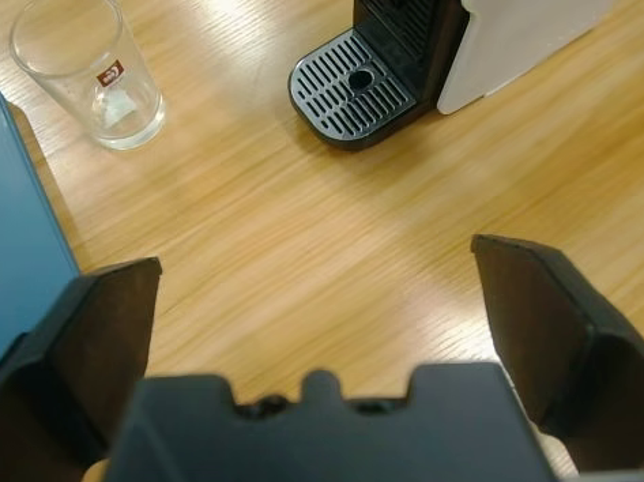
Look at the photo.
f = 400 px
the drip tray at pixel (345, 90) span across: 73 millimetres.
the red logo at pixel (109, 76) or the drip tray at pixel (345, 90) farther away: The drip tray.
